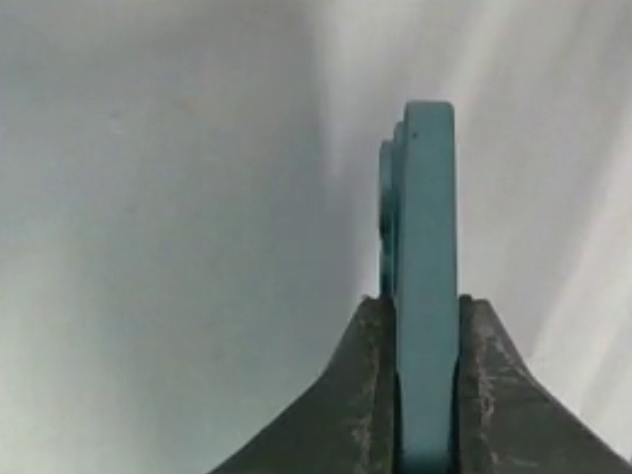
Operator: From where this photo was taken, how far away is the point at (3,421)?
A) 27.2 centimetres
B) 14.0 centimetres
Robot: B) 14.0 centimetres
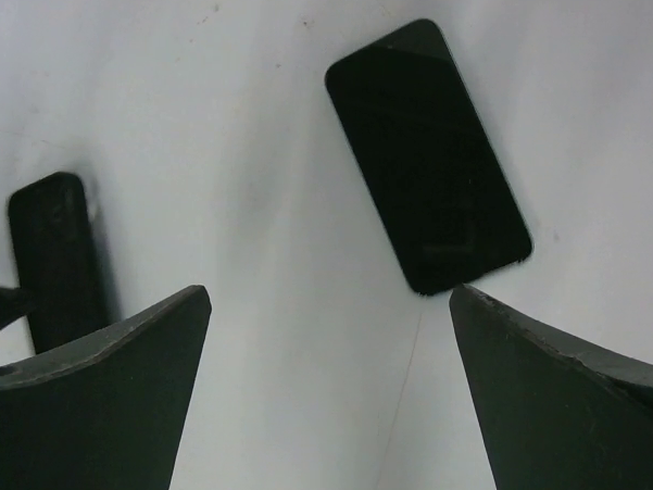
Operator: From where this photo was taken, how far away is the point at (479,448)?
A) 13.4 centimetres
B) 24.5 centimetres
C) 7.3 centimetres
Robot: B) 24.5 centimetres
